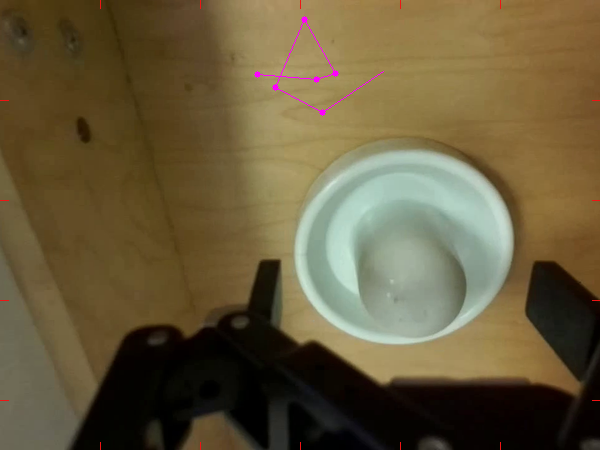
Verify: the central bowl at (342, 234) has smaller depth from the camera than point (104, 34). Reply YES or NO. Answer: NO.
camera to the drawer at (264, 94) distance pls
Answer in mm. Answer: The camera is 207 mm from the drawer at (264, 94).
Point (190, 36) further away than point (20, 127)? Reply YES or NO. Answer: YES.
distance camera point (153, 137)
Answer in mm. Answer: I'd estimate 216 mm.
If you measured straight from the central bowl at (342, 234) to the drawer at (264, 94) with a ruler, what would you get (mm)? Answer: Just about 73 mm.
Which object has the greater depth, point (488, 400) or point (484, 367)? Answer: Point (484, 367).
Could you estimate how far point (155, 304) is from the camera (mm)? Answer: It's roughly 209 mm from the lens.
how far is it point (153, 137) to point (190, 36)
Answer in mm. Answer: It's about 49 mm.
